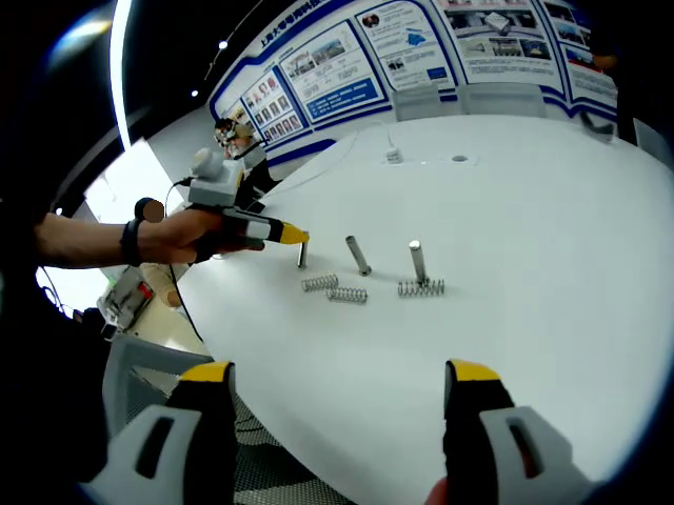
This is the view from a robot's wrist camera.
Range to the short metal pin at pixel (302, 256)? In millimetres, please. About 343 mm from the camera.
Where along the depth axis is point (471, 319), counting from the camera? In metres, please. The depth is 0.18 m.
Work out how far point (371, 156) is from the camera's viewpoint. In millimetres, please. Maybe 649 mm.
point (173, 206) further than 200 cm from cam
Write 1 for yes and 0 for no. 1
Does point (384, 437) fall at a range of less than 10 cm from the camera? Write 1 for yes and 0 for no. 0
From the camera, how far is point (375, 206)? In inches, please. Point (375, 206) sits about 16 in away.
